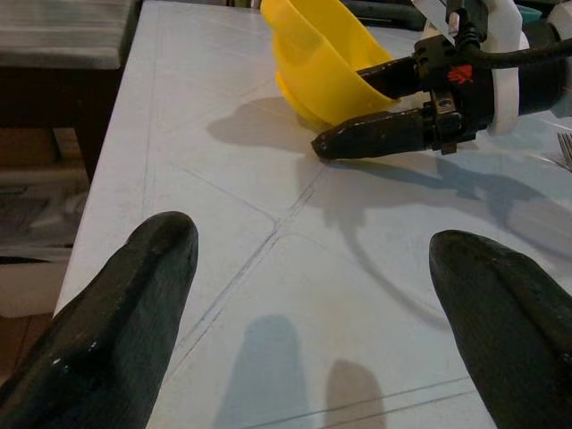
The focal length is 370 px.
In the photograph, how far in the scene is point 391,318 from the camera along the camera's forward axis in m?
0.148

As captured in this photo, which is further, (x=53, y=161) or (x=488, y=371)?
(x=53, y=161)

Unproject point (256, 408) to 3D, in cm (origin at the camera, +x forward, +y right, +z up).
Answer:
(11.5, -1.0, -6.2)

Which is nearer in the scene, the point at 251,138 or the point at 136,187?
the point at 136,187

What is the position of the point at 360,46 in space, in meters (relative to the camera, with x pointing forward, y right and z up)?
(0.296, 0.059, 0.138)

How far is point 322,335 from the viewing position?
5.44 inches

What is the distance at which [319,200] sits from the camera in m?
0.207

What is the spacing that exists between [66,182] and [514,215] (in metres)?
0.973

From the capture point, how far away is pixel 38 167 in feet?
2.958

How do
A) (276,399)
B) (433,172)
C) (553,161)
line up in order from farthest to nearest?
(553,161) → (433,172) → (276,399)

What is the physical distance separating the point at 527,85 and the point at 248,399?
198mm

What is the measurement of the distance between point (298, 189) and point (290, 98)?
7.6 cm

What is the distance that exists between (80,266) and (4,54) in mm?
331

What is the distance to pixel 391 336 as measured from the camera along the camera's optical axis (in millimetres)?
141

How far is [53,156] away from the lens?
906 millimetres

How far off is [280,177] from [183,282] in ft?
0.456

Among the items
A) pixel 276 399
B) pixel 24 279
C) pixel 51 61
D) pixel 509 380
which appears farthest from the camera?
pixel 24 279

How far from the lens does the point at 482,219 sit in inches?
8.29

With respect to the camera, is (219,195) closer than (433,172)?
Yes

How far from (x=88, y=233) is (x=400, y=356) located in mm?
145

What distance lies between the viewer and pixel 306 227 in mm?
187

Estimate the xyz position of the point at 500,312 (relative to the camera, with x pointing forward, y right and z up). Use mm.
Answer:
(70, 42, -19)

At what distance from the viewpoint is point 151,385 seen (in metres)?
0.072
